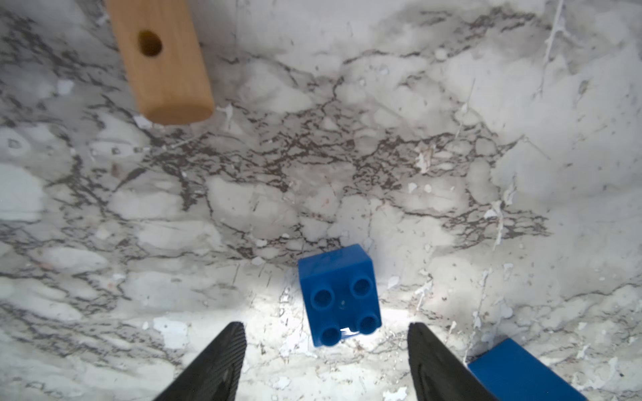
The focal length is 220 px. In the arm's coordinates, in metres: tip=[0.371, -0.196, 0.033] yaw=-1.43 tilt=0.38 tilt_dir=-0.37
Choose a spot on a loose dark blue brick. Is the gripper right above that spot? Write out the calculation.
Loose dark blue brick: pixel (338, 295)
Spot straight below the gripper: (324, 331)
Gap right in the picture ≈ 0.006 m
Gap up in the picture ≈ 0.015 m
Picture right, in the arm's axes = (cos(yaw), sin(yaw)) = (cos(-1.43), sin(-1.43)) = (0.140, -0.990)
Picture up, in the arm's axes = (-sin(yaw), cos(yaw)) = (0.990, 0.140)
Move = gap right × picture right + gap up × picture up = 0.006 × (0.140, -0.990) + 0.015 × (0.990, 0.140) = (0.016, -0.004) m
New position = tip + move = (0.371, -0.196) + (0.016, -0.004) = (0.387, -0.200) m
Distance to move = √(0.016² + (-0.004)²) = 0.016 m
Lined up (within 0.02 m)? 0.016 < 0.02, so yes
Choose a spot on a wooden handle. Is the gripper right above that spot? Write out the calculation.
Wooden handle: pixel (161, 58)
Spot straight below the gripper: (324, 331)
Gap right in the picture ≈ -0.050 m
Gap up in the picture ≈ 0.094 m
Picture right, in the arm's axes = (cos(yaw), sin(yaw)) = (cos(-1.43), sin(-1.43)) = (0.140, -0.990)
Picture up, in the arm's axes = (-sin(yaw), cos(yaw)) = (0.990, 0.140)
Move = gap right × picture right + gap up × picture up = -0.050 × (0.140, -0.990) + 0.094 × (0.990, 0.140) = (0.086, 0.063) m
New position = tip + move = (0.371, -0.196) + (0.086, 0.063) = (0.457, -0.133) m
Distance to move = √(0.086² + 0.063²) = 0.107 m
Lined up (within 0.02 m)? 0.107 ≥ 0.02, so no
